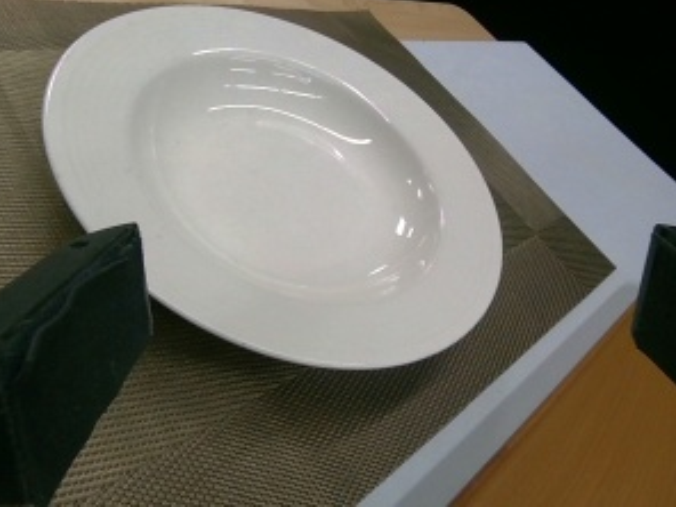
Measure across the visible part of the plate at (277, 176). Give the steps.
Physical size ≈ 20.2 cm
Edge pixels: (50, 75), (492, 295)
Size in pixels = √((492 - 50)² + (295 - 75)²) = 494 px
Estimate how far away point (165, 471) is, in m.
0.157
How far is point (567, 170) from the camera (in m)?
0.422
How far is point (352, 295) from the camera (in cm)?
21.1
